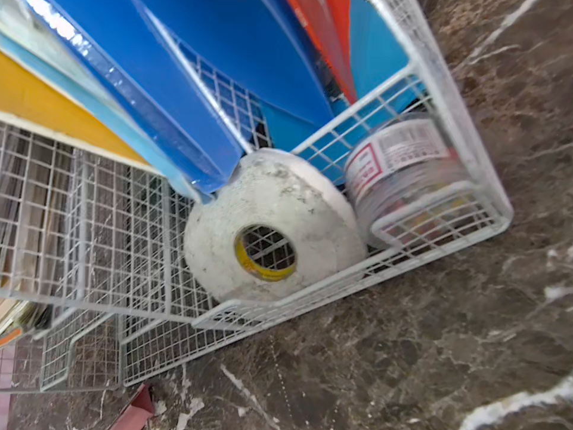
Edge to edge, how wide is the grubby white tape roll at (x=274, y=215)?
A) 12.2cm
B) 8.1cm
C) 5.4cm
B
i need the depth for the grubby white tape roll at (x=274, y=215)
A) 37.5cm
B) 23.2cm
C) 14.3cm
B
